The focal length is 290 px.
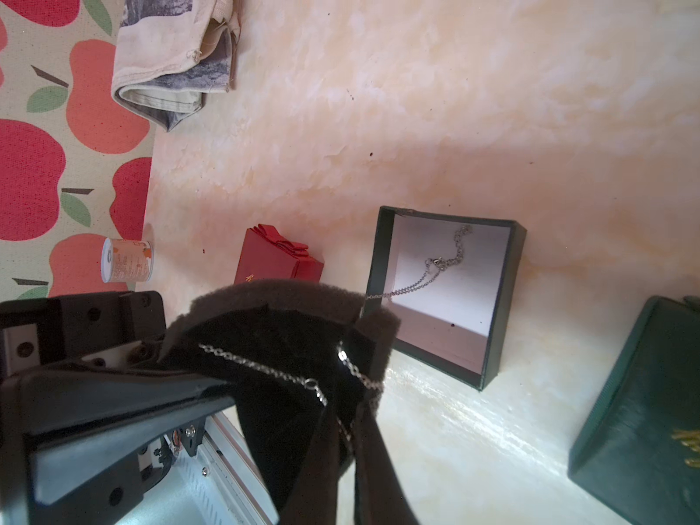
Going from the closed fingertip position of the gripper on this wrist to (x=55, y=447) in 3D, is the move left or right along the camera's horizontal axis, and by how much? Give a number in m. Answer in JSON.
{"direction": "left", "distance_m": 0.093}

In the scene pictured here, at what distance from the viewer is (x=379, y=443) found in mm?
79

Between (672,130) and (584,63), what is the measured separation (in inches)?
2.02

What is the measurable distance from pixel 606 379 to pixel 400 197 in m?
0.147

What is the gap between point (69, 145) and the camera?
514mm

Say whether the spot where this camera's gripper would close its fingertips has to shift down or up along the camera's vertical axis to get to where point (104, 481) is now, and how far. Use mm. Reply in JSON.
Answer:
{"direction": "down", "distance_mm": 33}

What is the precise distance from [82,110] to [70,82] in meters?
0.042

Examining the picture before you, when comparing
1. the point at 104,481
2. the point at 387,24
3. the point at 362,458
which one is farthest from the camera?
the point at 387,24

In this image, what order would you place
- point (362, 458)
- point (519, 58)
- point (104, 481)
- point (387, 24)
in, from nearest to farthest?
point (362, 458), point (104, 481), point (519, 58), point (387, 24)

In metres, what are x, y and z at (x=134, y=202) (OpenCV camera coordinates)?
(-0.458, -0.118, 0.608)

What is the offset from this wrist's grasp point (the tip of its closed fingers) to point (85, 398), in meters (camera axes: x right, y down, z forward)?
(-0.085, -0.007, -0.002)

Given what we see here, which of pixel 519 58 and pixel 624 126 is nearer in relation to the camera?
pixel 624 126

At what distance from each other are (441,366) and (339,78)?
0.774ft

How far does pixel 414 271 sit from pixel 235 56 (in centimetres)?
36.8

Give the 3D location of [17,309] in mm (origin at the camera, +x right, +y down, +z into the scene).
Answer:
(-127, 17, 109)

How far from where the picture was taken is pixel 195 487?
0.378 metres

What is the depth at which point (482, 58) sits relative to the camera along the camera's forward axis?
0.185 metres

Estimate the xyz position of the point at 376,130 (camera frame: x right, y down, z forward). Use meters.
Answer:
(0.021, -0.098, 0.232)

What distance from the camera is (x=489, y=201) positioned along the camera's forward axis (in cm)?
18.0

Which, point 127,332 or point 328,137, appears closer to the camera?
point 127,332

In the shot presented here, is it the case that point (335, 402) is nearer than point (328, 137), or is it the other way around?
point (335, 402)

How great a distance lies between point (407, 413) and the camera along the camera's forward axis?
8.13 inches

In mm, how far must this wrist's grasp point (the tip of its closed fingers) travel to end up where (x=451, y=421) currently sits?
121

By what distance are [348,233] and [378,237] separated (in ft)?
0.178

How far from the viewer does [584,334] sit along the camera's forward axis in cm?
15.0

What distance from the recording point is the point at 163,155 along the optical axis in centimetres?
52.6

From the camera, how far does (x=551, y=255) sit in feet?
0.523
